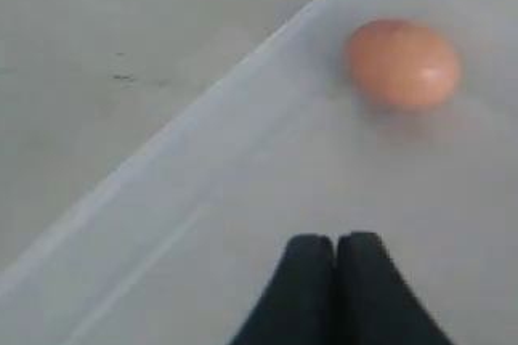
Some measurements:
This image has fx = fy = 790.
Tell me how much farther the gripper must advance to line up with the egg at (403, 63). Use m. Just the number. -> 0.238
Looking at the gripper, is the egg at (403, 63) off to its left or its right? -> right
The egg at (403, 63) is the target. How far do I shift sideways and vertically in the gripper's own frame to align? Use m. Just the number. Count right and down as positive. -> (0.038, 0.048)
